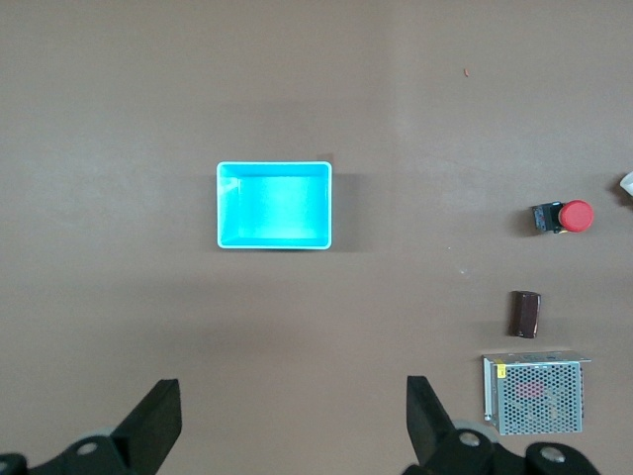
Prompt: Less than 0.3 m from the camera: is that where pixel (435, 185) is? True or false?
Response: False

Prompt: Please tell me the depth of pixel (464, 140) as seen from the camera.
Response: ~0.536 m

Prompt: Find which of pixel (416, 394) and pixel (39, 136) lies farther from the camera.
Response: Pixel (39, 136)

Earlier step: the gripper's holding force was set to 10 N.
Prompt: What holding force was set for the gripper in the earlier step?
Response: 10 N

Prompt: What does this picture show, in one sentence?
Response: It shows a robot gripper's view down onto a plain surface holding an empty blue tray and several small hardware parts.

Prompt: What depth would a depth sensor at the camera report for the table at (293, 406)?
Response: ~0.571 m

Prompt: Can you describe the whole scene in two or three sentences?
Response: A bright blue rectangular tray sits empty on a plain grey-brown surface. To its right are a red-topped button with a dark base, a small dark cylinder-like object and a metal box with a perforated face, with part of a whitish object at the right edge. Two black gripper fingers reach in from the bottom.

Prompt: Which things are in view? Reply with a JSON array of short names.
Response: ["blue tray", "red button with dark base", "dark cylinder-like object", "perforated metal box", "whitish object at the right edge", "black gripper fingers"]

